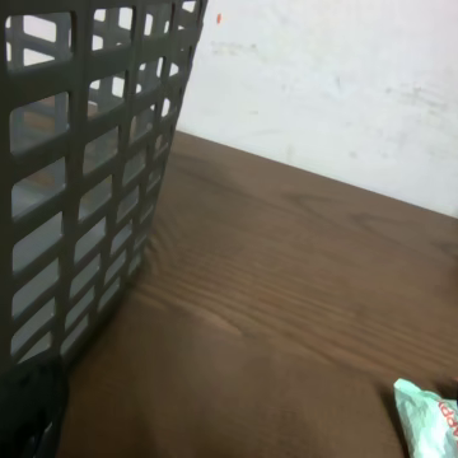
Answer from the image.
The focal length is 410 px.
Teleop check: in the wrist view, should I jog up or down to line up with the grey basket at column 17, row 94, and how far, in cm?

5.7 centimeters up

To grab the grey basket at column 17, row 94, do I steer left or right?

Left

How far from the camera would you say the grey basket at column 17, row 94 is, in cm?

10.6 centimeters

